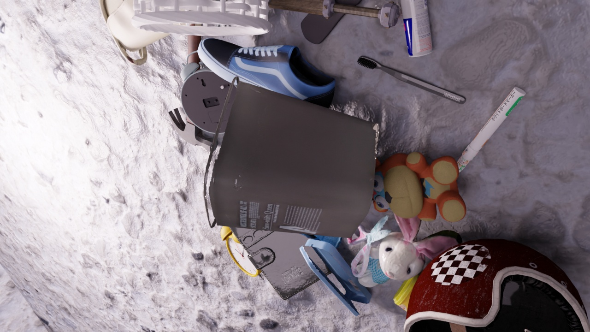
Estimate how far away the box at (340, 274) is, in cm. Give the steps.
Edges: (309, 238), (364, 303)
Real span parallel to the image plane ~ 16.4 cm
Span in pixels = sqrt((364 - 309)**2 + (303 - 238)**2) = 85 px
Focal length ~ 420 px
Depth = focal length * real span / span in pixels = 420 * 16.4 / 85 = 81.0 cm
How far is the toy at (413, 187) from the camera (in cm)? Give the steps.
Edges: (373, 203), (465, 203)
Real span parallel to the image plane ~ 14.2 cm
Span in pixels = 465 - 373 = 92 px
Depth = focal length * real span / span in pixels = 420 * 14.2 / 92 = 64.8 cm
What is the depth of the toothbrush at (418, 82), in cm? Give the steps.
Edges: (358, 58), (466, 100)
Real span parallel to the image plane ~ 16.9 cm
Span in pixels = sqrt((466 - 358)**2 + (100 - 58)**2) = 116 px
Depth = focal length * real span / span in pixels = 420 * 16.9 / 116 = 61.2 cm
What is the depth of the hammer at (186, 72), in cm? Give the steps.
Edges: (191, 35), (210, 151)
Real span parallel to the image plane ~ 22.7 cm
Span in pixels = sqrt((210 - 191)**2 + (151 - 35)**2) = 118 px
Depth = focal length * real span / span in pixels = 420 * 22.7 / 118 = 80.8 cm
